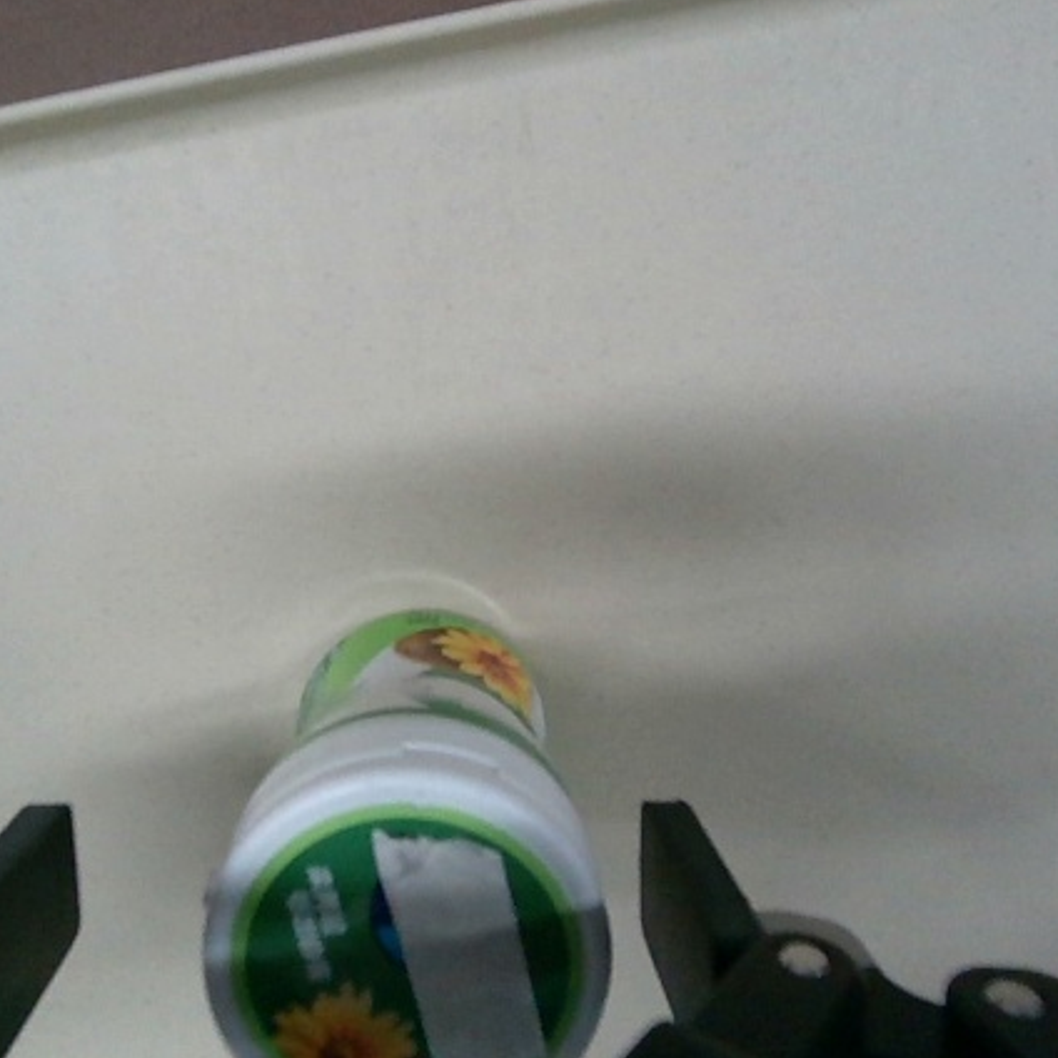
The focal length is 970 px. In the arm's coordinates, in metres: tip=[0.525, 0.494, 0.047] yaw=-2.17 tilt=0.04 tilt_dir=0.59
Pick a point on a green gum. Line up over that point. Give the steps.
Green gum: at (407, 892)
Going straight down, the gripper lands at: (362, 810)
Error right in the picture ~ 0.009 m
Error up in the picture ~ 0.005 m (measured parallel to the ground, though from here the point appears below the landing spot)
Picture right, in the arm's axes = (cos(yaw), sin(yaw)) = (cos(-2.17), sin(-2.17)) = (-0.564, -0.826)
Picture up, in the arm's axes = (-sin(yaw), cos(yaw)) = (0.826, -0.564)
Move = error right * picture right + error up * picture up = 0.009 * (-0.564, -0.826) + 0.005 * (0.826, -0.564) = (-0.001, -0.010) m
New position = tip + move = (0.525, 0.494) + (-0.001, -0.010) = (0.524, 0.484) m
Distance to move = sqrt((-0.001)**2 + (-0.010)**2) = 0.010 m
Lined up before moving (within 0.02 m)? 0.010 < 0.02, so yes
